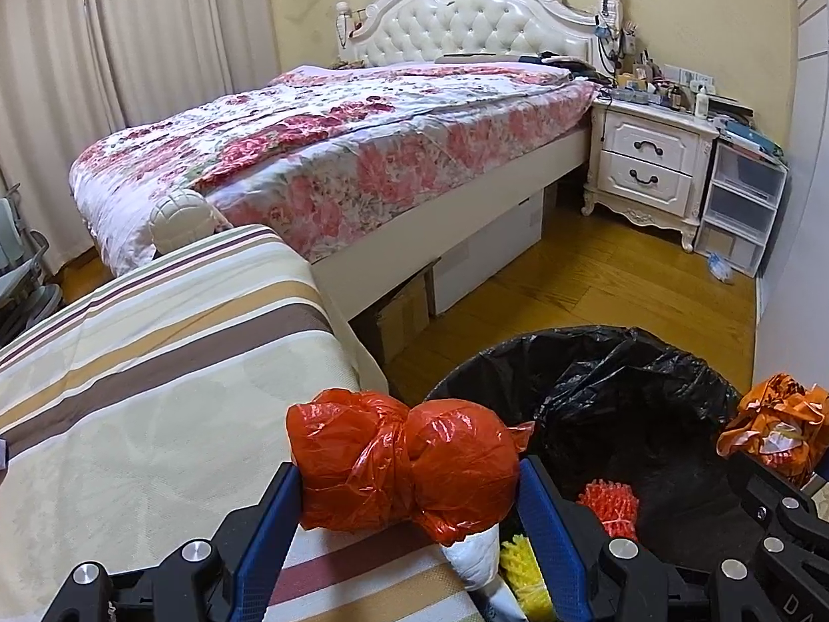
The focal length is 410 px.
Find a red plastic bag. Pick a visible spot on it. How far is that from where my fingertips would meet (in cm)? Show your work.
Where the fingertips would meet: at (407, 474), depth ≈ 13.1 cm
Red plastic bag: at (375, 461), depth ≈ 11.5 cm
Ahead = object depth - fingertip depth = 11.5 - 13.1 = -1.6 cm
Right of the fingertips ≈ -0.9 cm
Down from the fingertips ≈ -0.8 cm
Total distance = √(ahead² + right² + down²) = √((-1.6)² + (-0.9)² + (-0.8)²) = 2.0 cm
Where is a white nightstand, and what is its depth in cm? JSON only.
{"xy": [648, 167], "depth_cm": 128.7}
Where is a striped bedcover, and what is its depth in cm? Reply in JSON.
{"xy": [138, 411], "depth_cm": 18.5}
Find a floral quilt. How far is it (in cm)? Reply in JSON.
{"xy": [319, 155], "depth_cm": 61.4}
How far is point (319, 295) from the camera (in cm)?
27.3
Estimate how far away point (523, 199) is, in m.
1.220
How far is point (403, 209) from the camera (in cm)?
82.4
